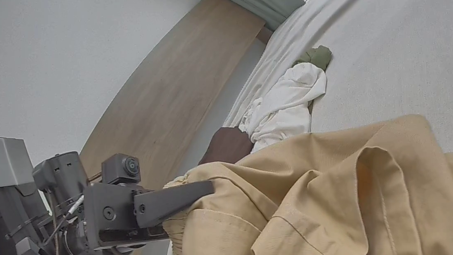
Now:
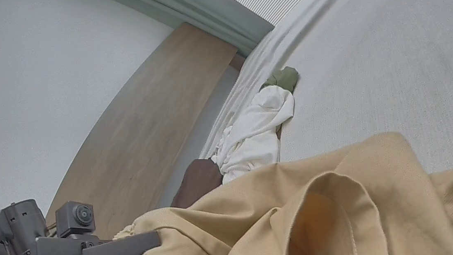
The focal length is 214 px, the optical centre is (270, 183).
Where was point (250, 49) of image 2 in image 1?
[278, 23]
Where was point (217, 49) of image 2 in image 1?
[245, 21]
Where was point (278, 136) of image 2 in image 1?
[310, 110]
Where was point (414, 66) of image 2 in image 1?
[442, 61]
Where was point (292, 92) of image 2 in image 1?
[324, 70]
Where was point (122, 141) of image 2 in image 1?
[147, 106]
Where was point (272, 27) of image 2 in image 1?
[302, 3]
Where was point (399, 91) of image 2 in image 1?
[427, 82]
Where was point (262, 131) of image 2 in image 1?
[295, 104]
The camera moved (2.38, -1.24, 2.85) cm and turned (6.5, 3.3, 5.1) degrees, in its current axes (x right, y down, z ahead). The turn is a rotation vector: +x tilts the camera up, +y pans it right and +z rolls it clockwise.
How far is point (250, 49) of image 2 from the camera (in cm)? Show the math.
In image 1: (278, 23)
Lens distortion: too large to triangulate
Depth ≈ 117.9 cm
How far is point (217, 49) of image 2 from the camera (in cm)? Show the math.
In image 1: (245, 21)
Lens distortion: too large to triangulate
Depth ≈ 112.2 cm
